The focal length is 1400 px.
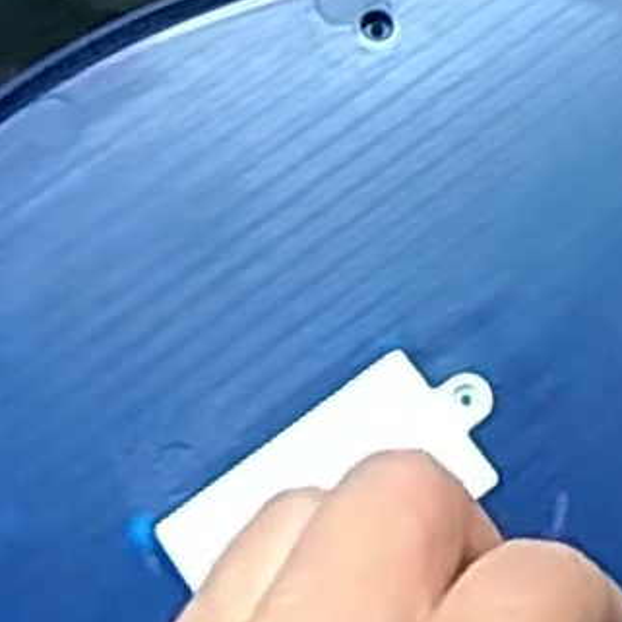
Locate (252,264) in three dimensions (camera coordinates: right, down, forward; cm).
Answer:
(-1.2, -1.0, 29.3)

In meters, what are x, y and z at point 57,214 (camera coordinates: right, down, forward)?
(-0.054, -0.021, 0.298)

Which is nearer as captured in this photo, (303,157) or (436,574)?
(436,574)

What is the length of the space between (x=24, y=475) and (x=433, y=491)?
101mm

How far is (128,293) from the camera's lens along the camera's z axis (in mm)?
293

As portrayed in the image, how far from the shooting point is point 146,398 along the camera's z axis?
286 mm

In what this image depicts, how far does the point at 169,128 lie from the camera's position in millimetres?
301

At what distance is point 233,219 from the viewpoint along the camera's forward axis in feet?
0.969

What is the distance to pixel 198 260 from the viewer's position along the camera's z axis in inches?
11.57

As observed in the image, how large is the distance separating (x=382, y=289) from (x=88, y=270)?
6.2 centimetres

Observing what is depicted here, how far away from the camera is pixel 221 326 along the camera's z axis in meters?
0.290

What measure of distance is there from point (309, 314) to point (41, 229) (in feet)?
0.196

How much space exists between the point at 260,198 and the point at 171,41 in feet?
0.137

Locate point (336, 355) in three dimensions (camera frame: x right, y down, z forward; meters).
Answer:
(0.005, 0.009, 0.285)

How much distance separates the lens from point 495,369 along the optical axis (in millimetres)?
281

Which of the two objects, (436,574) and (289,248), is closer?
(436,574)

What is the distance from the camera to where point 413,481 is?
0.217 metres

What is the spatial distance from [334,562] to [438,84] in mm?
132

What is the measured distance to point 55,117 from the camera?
0.993 ft
